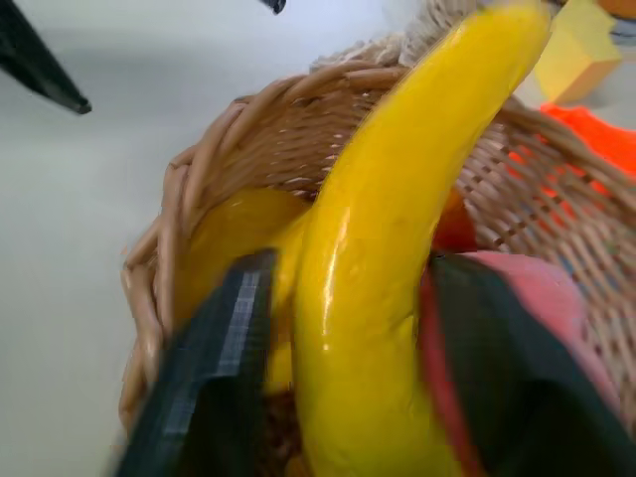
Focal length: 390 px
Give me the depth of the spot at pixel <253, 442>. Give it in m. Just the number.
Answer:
0.068
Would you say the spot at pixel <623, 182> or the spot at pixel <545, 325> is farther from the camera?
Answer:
spot at pixel <623, 182>
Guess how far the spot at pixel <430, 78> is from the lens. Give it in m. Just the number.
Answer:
0.096
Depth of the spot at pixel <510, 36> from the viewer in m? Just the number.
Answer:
0.100
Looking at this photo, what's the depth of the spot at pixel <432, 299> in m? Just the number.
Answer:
0.087
